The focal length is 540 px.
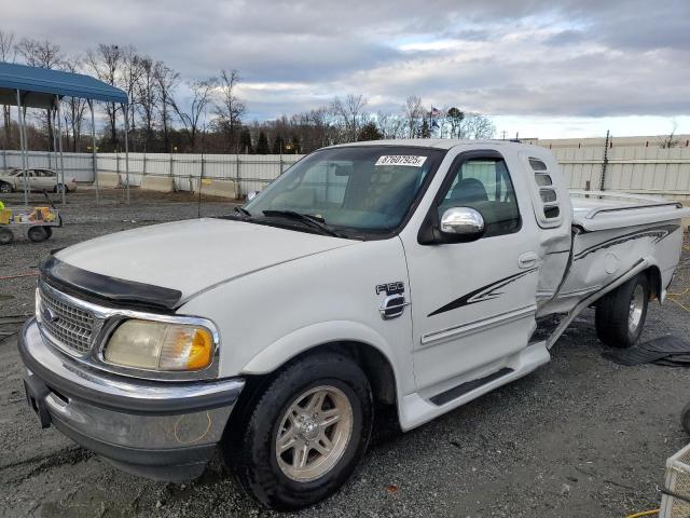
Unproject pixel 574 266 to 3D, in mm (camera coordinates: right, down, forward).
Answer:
(1891, 58, 4445)

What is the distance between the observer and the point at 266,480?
100 inches

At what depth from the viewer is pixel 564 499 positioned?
299 centimetres

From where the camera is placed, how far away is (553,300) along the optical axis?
4.40 meters

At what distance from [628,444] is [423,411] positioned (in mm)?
1578

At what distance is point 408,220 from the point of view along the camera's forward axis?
3139 millimetres

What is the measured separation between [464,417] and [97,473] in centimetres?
244

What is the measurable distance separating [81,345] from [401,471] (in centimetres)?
192

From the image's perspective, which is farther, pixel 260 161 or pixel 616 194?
pixel 260 161

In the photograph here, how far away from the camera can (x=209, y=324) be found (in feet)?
7.52

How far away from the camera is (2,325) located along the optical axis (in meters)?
5.74

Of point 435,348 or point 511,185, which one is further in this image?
point 511,185

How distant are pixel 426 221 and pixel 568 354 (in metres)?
3.06

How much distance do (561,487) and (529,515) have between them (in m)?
0.38

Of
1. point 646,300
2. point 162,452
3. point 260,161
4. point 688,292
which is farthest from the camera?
point 260,161

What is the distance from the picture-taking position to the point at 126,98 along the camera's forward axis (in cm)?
1938

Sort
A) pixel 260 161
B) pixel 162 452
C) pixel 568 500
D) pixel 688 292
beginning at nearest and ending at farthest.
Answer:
pixel 162 452 → pixel 568 500 → pixel 688 292 → pixel 260 161

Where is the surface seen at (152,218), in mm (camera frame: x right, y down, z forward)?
(-6287, -1321, 17594)

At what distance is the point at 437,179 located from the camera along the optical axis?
334 centimetres

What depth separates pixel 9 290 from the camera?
7.19 meters

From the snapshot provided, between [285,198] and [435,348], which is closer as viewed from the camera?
[435,348]

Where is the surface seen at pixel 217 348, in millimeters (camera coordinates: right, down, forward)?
(-547, 381, 2305)

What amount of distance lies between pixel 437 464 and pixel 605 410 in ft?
5.49
